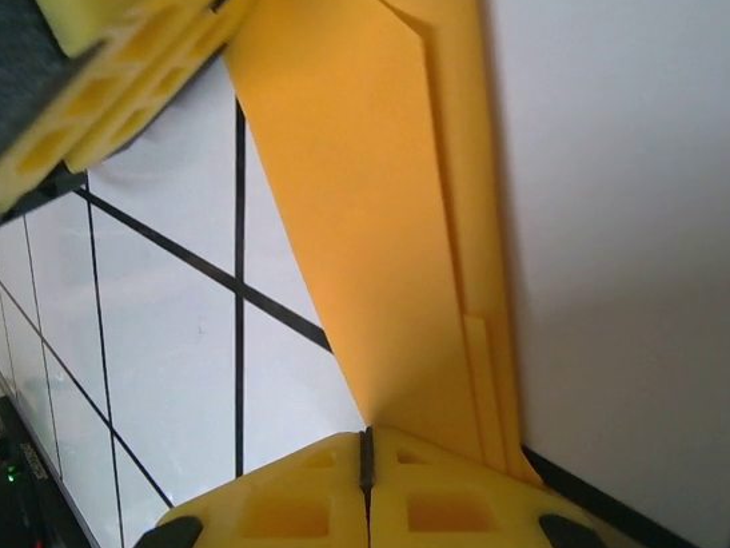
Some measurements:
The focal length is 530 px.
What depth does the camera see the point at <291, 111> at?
93 millimeters

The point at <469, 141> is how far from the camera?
70 millimeters

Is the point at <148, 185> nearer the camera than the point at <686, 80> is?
No

